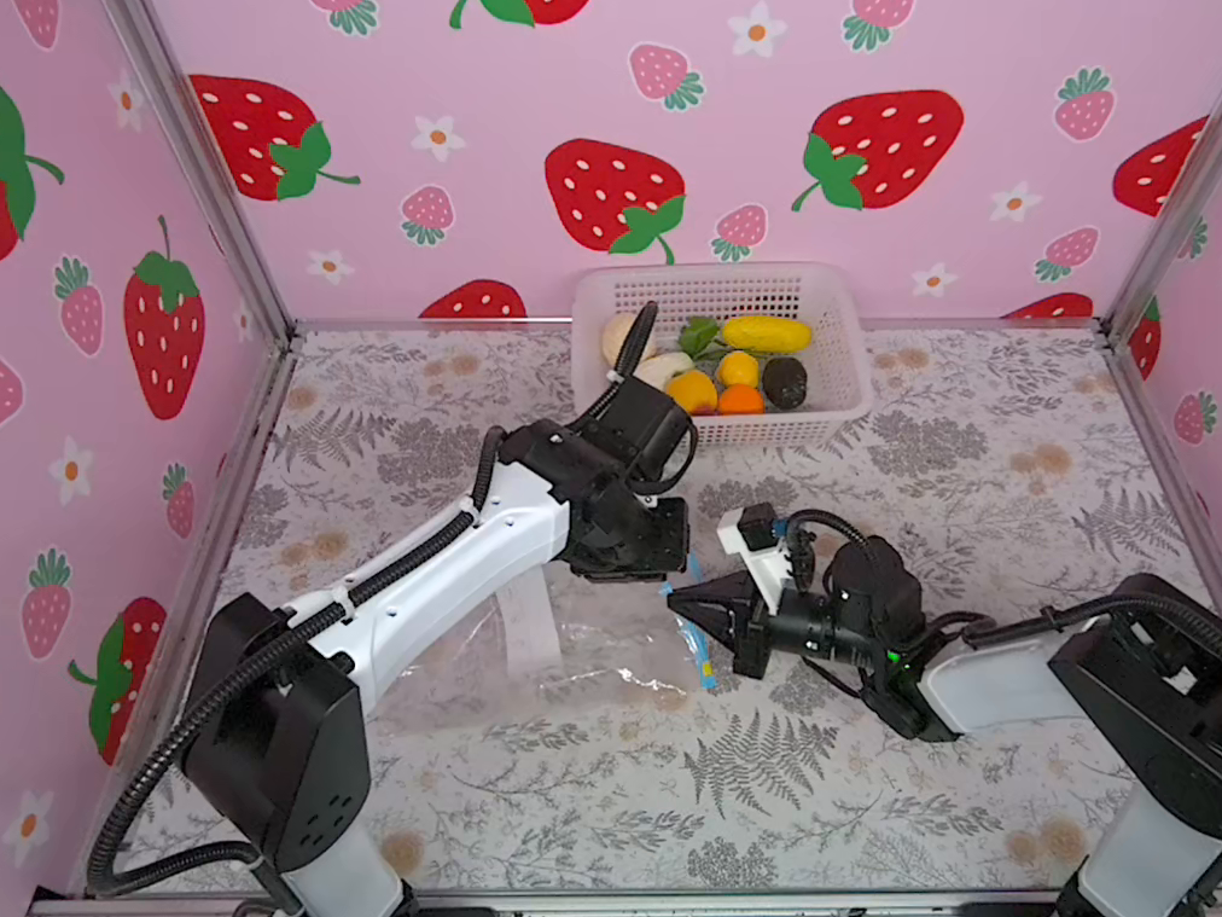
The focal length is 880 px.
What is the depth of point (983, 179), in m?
1.11
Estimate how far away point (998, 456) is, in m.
1.10
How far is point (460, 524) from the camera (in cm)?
53.6
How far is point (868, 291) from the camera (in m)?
1.15
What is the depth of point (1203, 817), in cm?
48.9
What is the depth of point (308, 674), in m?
0.44
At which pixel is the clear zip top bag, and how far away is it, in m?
(591, 650), 0.938 m
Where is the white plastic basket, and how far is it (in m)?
(825, 295), 1.150 m
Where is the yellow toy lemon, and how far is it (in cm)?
(738, 370), 113.0 cm
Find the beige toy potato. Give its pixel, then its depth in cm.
(614, 332), 115.8 cm
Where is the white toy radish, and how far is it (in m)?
(658, 370), 1.126 m
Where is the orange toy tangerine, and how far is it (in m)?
(738, 398), 1.110 m
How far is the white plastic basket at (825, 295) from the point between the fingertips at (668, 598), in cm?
50.1
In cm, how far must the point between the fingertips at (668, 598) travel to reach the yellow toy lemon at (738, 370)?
38.5
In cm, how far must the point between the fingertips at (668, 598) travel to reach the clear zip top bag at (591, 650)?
15.2
